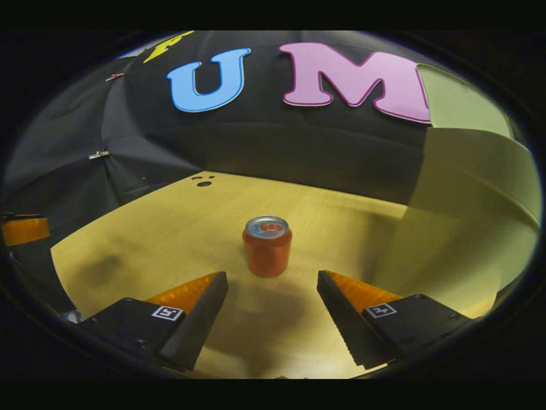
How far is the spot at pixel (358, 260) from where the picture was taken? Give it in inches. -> It's roughly 10.5 inches from the lens.
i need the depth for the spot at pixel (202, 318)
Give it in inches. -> 3.1 inches or so.
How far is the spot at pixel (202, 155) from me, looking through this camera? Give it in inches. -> I'd estimate 24.3 inches.
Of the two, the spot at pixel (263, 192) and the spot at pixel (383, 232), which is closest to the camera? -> Looks like the spot at pixel (383, 232).
